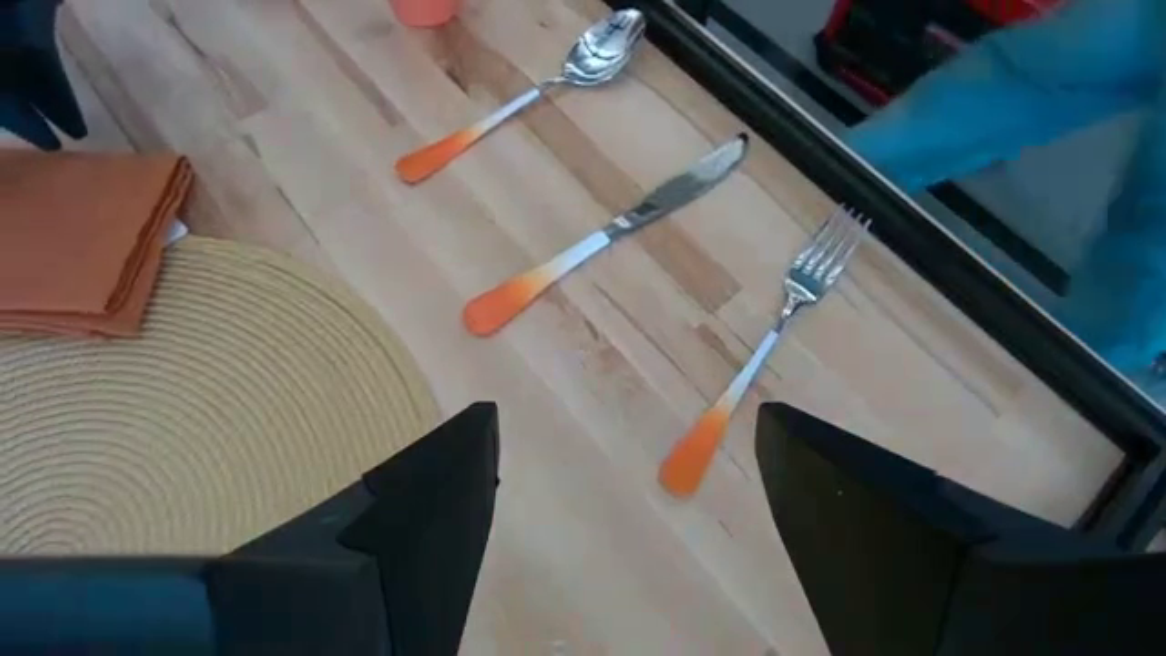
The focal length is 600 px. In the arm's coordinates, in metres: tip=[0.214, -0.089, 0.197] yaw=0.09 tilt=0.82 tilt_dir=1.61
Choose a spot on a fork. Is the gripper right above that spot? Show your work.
Fork: at (762, 347)
Where the gripper would land: (579, 551)
Offset right in the image ≈ 0.106 m
Offset up in the image ≈ 0.112 m
Image right, in the arm's axes = (cos(yaw), sin(yaw)) = (cos(0.09), sin(0.09)) = (0.996, 0.090)
Image up, in the arm's axes = (-sin(yaw), cos(yaw)) = (-0.090, 0.996)
Move = offset right * image right + offset up * image up = 0.106 * (0.996, 0.090) + 0.112 * (-0.090, 0.996) = (0.095, 0.121) m
New position = tip + move = (0.214, -0.089) + (0.095, 0.121) = (0.309, 0.032) m
Distance to move = sqrt(0.095^2 + 0.121^2) = 0.154 m
Lined up (within 0.02 m)? 0.154 >= 0.02, so no
